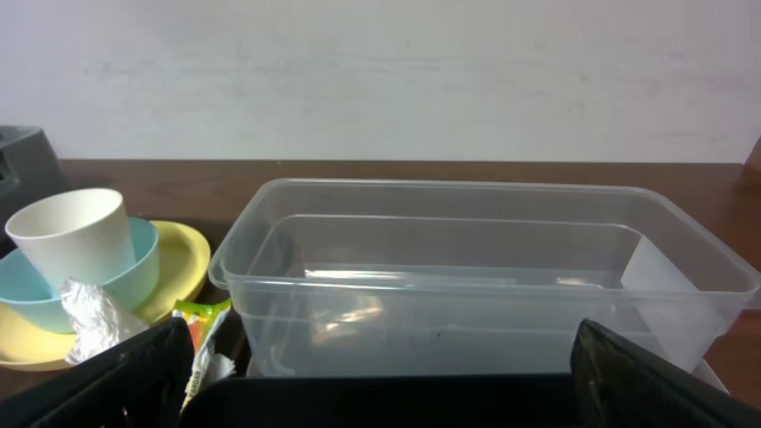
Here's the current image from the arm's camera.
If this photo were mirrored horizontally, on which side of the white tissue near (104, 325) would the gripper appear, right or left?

left

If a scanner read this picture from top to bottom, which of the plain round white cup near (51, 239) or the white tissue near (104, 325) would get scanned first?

the plain round white cup

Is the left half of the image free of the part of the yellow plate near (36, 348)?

no

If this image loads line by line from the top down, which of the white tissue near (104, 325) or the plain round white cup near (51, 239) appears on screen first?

the plain round white cup

